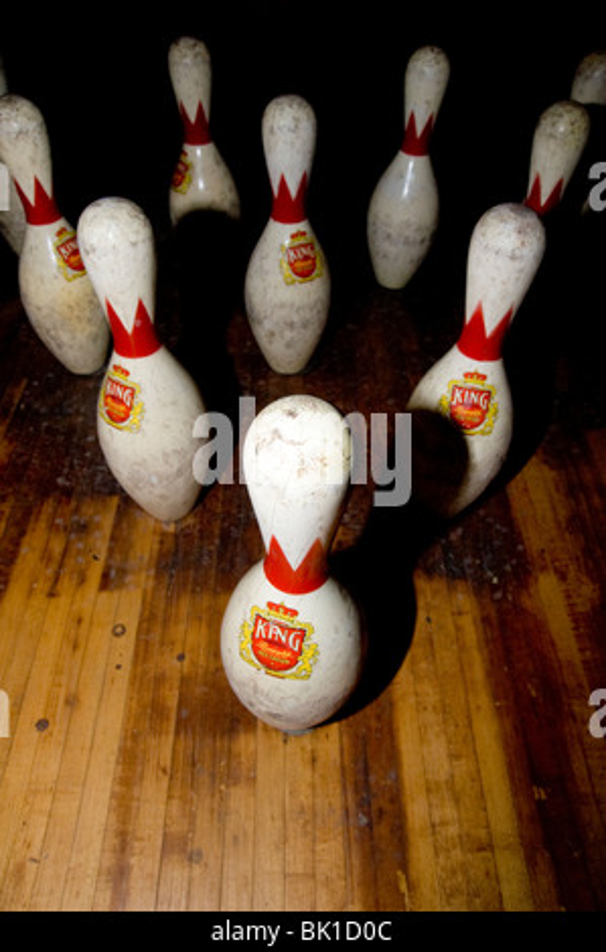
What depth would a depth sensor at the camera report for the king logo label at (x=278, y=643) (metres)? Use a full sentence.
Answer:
The king logo label at (x=278, y=643) appears at a camera distance of 0.637 metres.
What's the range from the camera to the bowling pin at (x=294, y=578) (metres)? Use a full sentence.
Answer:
The image puts the bowling pin at (x=294, y=578) at a depth of 0.619 metres.
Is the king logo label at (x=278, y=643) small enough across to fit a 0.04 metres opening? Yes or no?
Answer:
no
